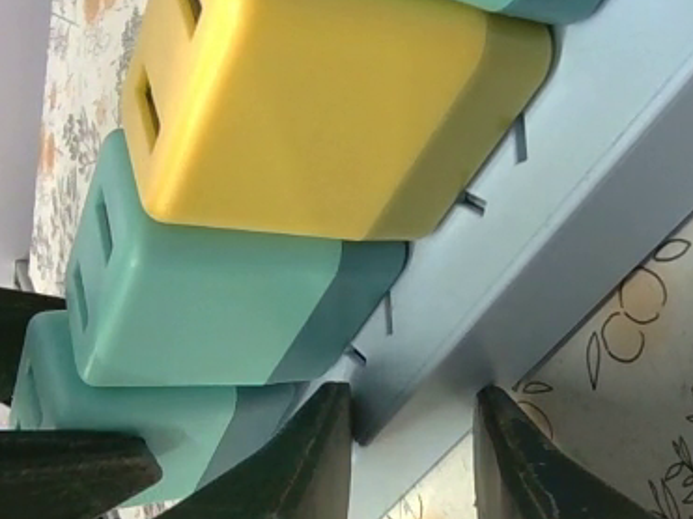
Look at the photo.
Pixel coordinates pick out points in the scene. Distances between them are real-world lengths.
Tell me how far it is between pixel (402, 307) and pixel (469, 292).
16 mm

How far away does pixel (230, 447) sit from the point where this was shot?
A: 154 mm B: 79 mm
A

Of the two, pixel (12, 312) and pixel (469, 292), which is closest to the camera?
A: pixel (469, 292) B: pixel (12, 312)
A

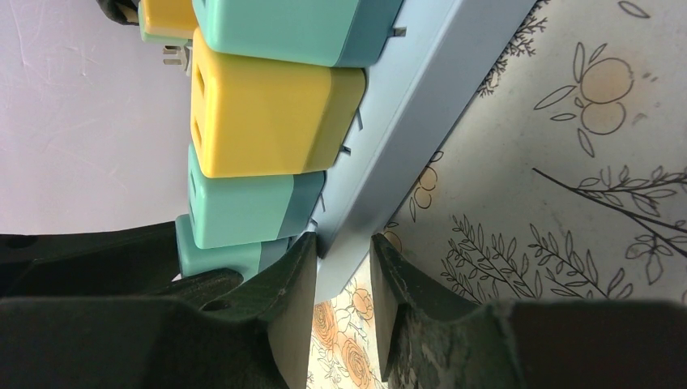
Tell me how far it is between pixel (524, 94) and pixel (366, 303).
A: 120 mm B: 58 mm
A

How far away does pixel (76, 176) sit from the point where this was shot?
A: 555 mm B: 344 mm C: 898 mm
A

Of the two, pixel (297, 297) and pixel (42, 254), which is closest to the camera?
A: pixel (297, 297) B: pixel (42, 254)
A

